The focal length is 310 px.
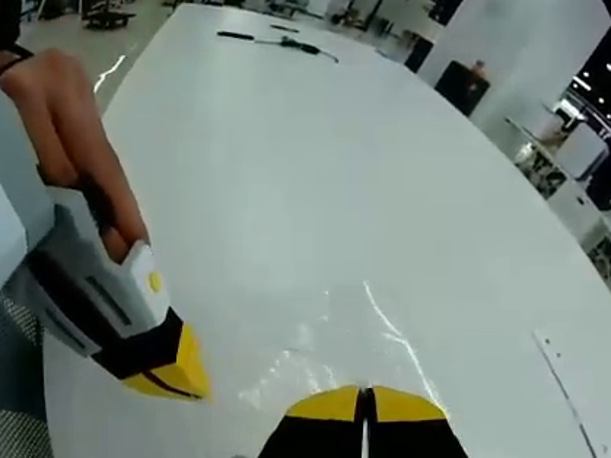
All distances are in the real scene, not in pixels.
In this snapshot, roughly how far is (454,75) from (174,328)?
2.605m

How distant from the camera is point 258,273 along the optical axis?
0.965 ft

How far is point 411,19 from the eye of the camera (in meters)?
4.143

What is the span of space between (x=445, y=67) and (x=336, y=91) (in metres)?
2.202

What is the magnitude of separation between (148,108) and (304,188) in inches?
11.27

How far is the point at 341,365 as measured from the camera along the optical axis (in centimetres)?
25.3

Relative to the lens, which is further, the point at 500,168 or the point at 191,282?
the point at 500,168

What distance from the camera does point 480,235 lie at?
1.593ft

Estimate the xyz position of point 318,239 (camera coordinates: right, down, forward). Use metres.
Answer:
(0.015, 0.013, 0.349)

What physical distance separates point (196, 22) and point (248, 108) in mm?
640

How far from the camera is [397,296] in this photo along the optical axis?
32.8 cm

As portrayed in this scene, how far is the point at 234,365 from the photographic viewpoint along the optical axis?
0.226 meters

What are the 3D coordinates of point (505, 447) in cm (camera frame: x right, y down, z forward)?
(20.2, 24.1, 21.7)

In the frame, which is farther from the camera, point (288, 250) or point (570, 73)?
point (570, 73)

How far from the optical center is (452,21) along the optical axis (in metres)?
2.118

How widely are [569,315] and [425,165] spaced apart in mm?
439

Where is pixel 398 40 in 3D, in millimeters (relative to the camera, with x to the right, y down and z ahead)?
(1410, -3190, 4274)

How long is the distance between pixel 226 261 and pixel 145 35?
12.080ft

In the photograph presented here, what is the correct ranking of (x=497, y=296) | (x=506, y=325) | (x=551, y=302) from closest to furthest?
1. (x=506, y=325)
2. (x=497, y=296)
3. (x=551, y=302)

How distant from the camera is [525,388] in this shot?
27.9 centimetres

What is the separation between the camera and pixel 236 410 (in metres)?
0.201

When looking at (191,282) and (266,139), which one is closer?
(191,282)

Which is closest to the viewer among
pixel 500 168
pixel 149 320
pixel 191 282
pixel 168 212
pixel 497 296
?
pixel 149 320
